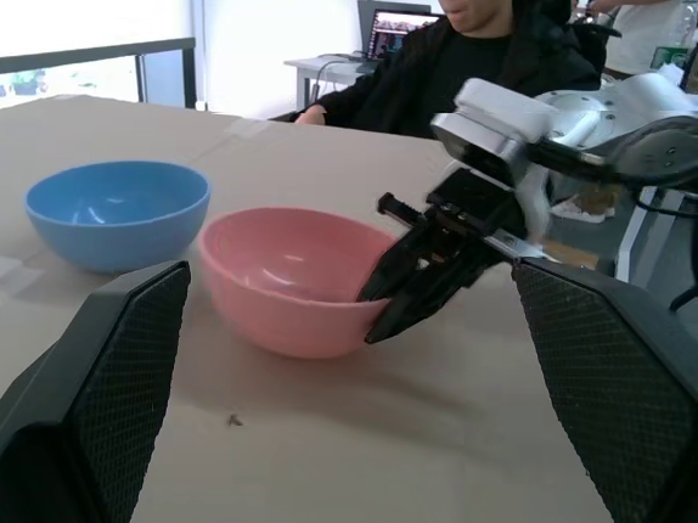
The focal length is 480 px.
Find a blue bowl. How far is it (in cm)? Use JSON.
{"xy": [94, 213], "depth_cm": 41.6}
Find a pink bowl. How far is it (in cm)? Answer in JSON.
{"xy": [286, 270], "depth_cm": 35.3}
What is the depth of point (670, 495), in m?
0.06
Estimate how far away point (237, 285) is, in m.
0.26
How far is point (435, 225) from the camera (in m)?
0.28
